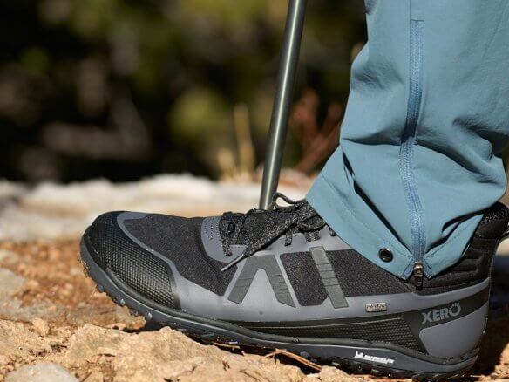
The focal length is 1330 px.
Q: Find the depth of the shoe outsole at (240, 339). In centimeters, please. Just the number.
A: 96.4
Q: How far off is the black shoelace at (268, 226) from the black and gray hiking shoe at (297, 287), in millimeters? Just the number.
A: 50
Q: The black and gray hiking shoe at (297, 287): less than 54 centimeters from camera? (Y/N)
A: N
